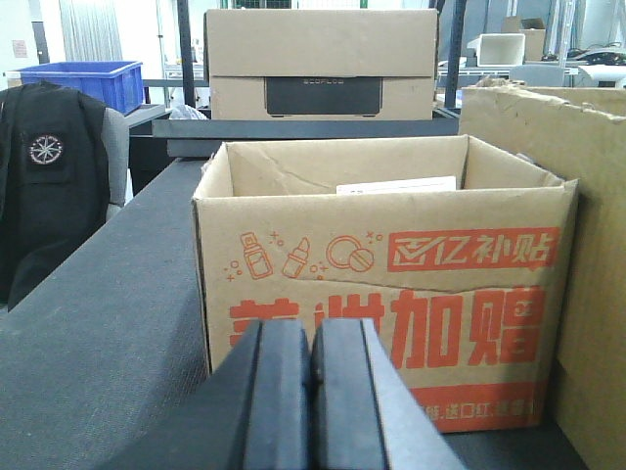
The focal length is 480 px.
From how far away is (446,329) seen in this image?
29.3 cm

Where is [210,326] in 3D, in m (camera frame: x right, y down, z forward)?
(-0.054, 0.068, 0.289)

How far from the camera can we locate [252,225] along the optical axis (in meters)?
0.268

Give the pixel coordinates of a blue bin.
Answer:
[83,79]

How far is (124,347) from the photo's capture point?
39.9cm

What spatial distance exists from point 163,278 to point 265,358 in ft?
1.498

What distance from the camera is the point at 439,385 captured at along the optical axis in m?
0.307

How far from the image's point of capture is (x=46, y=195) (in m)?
1.173

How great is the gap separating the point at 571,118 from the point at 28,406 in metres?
0.396

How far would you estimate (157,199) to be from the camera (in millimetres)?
781

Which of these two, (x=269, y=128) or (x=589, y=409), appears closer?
(x=589, y=409)

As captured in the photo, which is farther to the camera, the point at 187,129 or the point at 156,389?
the point at 187,129

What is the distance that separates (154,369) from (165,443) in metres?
0.334

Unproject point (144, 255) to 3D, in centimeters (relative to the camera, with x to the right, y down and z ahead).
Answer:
(-18.8, 4.9, 57.8)

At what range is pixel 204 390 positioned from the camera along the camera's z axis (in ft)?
0.259

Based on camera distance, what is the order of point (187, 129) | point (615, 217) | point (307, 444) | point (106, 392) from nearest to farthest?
point (307, 444), point (615, 217), point (106, 392), point (187, 129)

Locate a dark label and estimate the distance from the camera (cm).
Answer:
(324, 97), 101.8 cm

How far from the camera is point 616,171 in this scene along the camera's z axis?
0.806 feet

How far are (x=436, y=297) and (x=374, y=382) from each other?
0.716 ft
